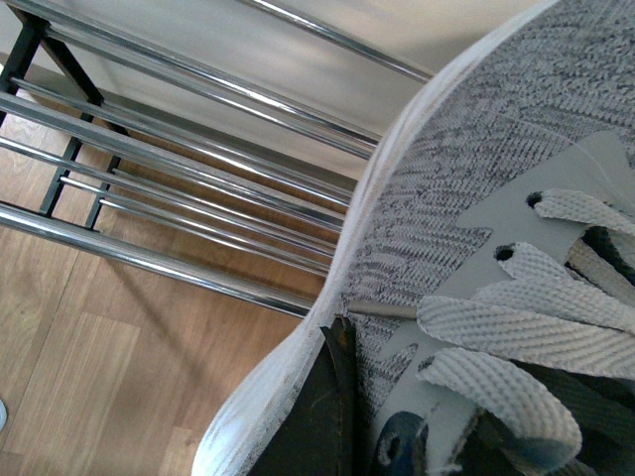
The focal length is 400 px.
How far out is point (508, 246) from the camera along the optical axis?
3.00 inches

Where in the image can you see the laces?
[516,298]

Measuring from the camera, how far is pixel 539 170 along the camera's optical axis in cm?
8.5

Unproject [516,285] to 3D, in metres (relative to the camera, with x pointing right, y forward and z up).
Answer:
(0.035, 0.070, -0.007)

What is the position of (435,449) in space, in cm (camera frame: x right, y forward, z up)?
(1.9, 6.3, -3.3)

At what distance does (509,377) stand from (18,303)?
2.646 ft

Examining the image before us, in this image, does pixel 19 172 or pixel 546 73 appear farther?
pixel 19 172

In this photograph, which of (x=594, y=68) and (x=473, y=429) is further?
(x=594, y=68)

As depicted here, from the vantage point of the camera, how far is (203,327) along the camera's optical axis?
716mm

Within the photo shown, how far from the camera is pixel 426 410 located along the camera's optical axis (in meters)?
0.066

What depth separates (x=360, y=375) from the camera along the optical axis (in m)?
0.080

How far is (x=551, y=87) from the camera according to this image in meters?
0.098

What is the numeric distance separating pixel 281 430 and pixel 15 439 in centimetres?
80.5

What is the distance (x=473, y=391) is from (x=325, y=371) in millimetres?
28

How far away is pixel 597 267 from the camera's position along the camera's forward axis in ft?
0.235

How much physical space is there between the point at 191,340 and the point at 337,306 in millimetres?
667

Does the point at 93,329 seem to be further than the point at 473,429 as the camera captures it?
Yes

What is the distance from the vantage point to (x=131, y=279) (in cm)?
69.9
